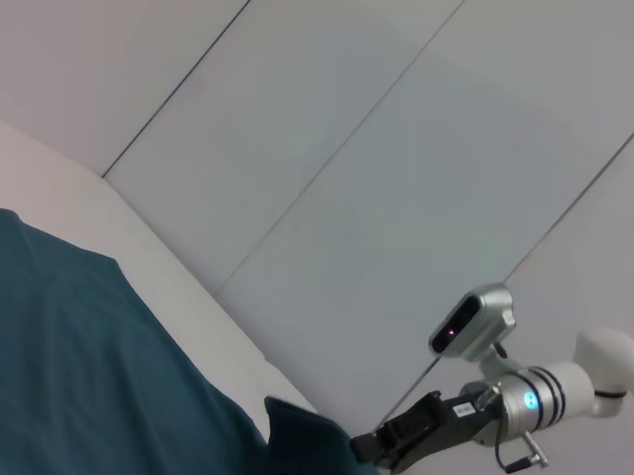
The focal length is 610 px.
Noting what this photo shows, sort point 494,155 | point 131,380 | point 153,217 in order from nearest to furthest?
point 131,380 < point 494,155 < point 153,217

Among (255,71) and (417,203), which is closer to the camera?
(417,203)

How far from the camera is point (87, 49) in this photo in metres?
1.128

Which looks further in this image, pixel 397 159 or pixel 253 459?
pixel 397 159

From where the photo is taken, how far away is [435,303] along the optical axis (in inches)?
39.00

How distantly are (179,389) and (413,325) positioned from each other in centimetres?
46.7

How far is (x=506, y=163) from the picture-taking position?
1008 millimetres

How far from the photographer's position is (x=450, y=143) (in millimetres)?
1055

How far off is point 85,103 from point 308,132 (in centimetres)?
43.5

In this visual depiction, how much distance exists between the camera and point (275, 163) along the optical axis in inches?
46.43

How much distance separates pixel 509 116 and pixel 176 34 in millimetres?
664

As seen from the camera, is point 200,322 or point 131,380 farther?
point 200,322

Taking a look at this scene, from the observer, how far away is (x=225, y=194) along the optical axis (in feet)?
3.949

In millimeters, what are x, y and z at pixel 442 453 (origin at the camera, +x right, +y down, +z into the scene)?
(188, 323, 922)

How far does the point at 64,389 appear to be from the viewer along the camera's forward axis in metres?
0.475

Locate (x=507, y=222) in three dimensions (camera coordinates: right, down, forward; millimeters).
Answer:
(302, -23, 981)

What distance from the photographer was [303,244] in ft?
3.644

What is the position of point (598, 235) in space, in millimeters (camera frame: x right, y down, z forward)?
(417, -2, 925)

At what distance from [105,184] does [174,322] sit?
0.558 metres

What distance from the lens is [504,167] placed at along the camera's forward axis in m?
1.007

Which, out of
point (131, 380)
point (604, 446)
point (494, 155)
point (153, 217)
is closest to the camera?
point (131, 380)

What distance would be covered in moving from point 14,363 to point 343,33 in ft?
3.053

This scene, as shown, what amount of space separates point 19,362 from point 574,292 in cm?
75.3
